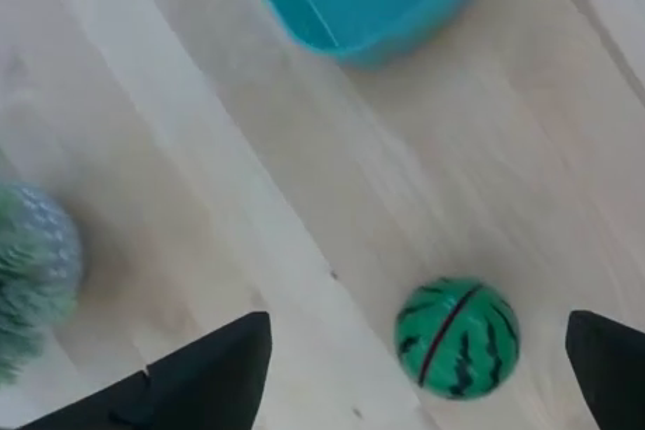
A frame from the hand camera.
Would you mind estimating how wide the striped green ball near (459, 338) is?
About 5.6 cm, judging by the image.

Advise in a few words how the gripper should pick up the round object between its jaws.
Close gently around its middle.

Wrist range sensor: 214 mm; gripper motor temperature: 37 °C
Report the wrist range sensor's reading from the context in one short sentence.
The wrist range sensor reads 214 mm.

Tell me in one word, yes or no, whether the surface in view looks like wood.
Yes

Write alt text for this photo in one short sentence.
A green ball with dark stripes sits between black gripper jaws on a pale wooden surface, near a potted plant and a blue container.

